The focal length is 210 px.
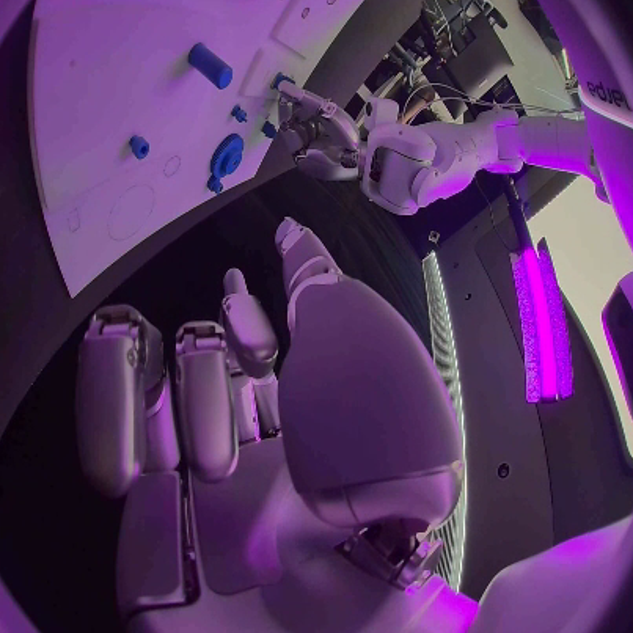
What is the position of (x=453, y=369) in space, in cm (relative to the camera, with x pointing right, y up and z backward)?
(108.4, -33.6, -147.5)

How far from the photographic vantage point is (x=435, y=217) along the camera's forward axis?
2.571 metres

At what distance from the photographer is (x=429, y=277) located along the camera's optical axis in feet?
8.031

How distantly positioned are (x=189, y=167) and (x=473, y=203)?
11.103ft

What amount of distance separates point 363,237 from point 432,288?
3.911 ft

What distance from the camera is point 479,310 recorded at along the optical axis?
158.0 cm

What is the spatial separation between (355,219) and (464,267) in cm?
138.9

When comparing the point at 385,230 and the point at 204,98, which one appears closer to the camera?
the point at 204,98

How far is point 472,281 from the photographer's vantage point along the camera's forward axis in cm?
183.8

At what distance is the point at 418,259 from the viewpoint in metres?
2.718

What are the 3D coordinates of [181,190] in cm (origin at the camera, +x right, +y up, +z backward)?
(-17.4, 13.3, -22.2)

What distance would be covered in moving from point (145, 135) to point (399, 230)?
2877mm

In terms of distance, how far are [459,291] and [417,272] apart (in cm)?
59.1

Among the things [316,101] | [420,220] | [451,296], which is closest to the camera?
[316,101]

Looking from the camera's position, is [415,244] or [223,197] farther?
[415,244]

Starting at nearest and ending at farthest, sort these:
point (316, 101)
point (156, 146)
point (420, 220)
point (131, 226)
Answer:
1. point (156, 146)
2. point (131, 226)
3. point (316, 101)
4. point (420, 220)

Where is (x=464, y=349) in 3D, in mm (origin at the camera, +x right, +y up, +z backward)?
(1212, -217, -1506)

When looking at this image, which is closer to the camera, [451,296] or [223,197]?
[223,197]

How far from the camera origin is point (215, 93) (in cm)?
15.3

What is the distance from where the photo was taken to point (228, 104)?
0.185 metres

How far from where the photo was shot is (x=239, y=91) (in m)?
0.183

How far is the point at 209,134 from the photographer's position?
19.6cm

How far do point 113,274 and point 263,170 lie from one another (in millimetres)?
369
